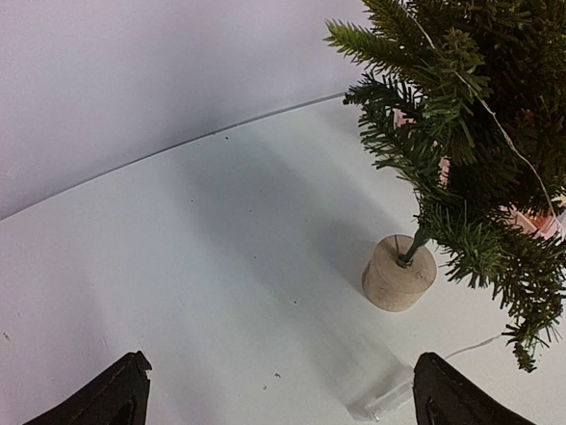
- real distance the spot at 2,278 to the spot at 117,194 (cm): 20.7
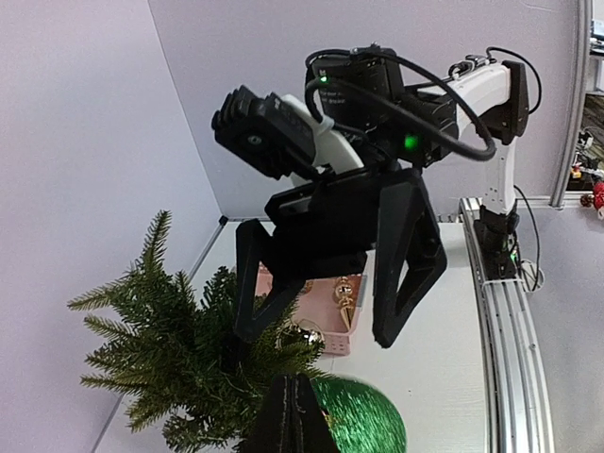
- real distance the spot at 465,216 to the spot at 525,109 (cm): 46.0
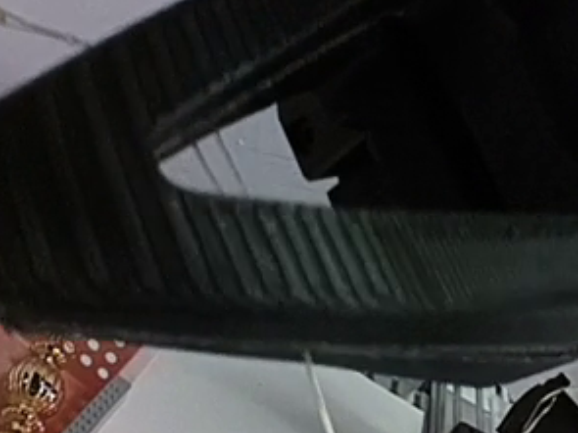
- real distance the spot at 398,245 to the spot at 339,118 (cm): 4.6
